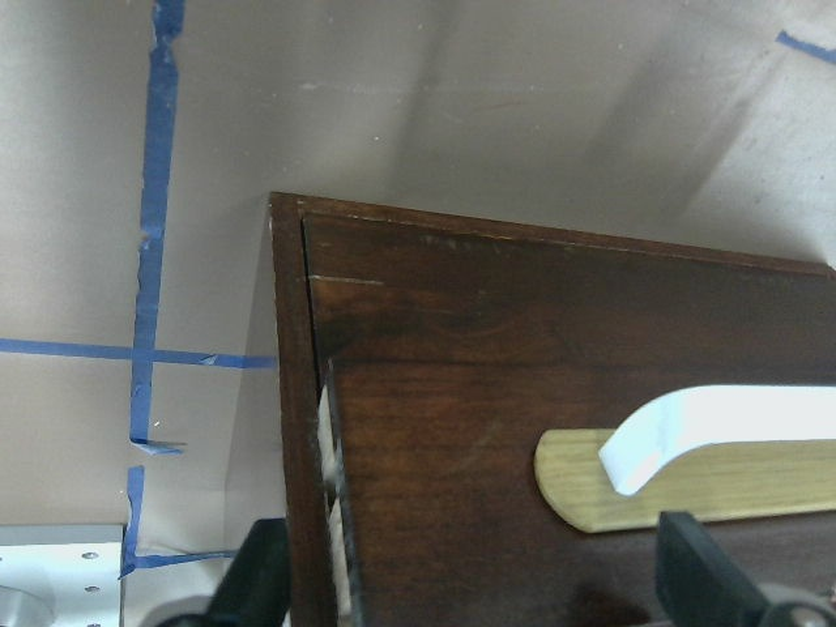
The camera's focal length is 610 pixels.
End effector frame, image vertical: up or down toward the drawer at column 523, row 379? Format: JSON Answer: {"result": "up"}
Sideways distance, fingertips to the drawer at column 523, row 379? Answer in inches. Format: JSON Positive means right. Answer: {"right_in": 0.9}
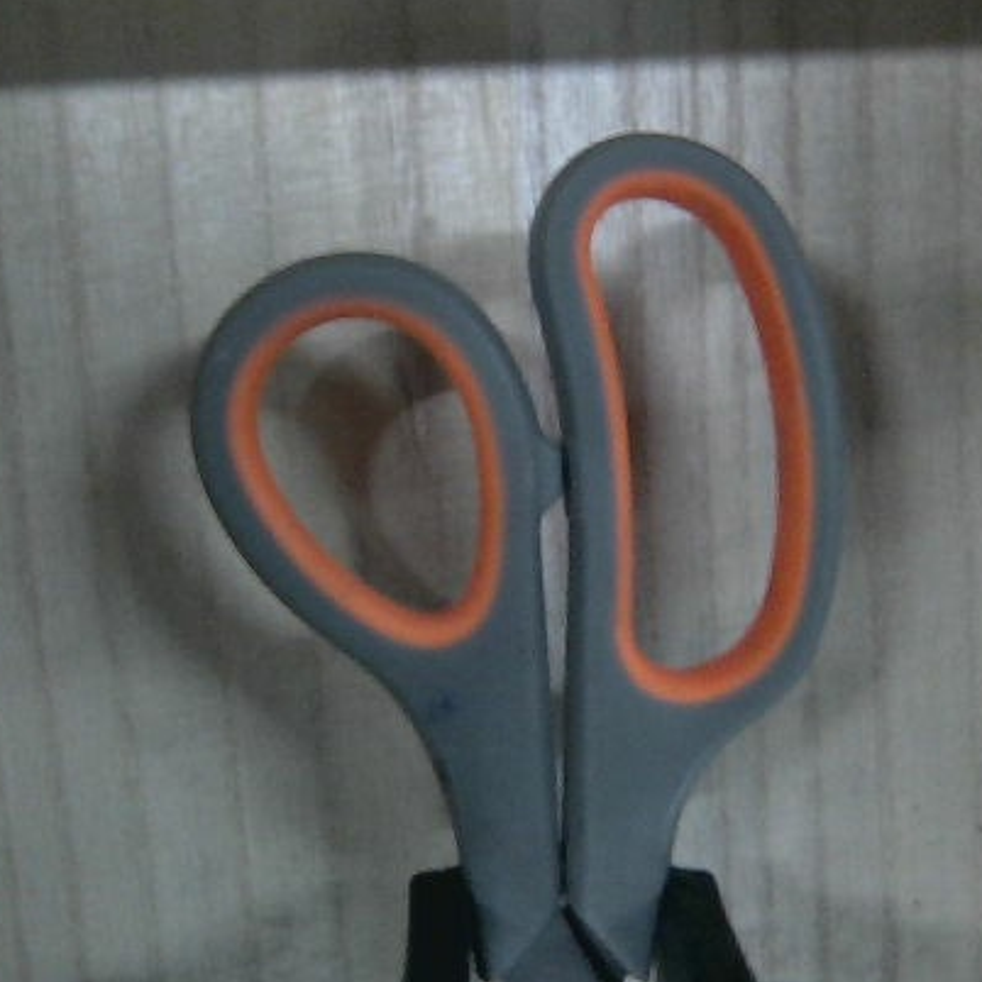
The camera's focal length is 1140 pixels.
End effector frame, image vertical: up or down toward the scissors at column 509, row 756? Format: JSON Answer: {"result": "up"}
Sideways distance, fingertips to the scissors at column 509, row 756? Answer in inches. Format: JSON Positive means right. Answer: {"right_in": -0.3}
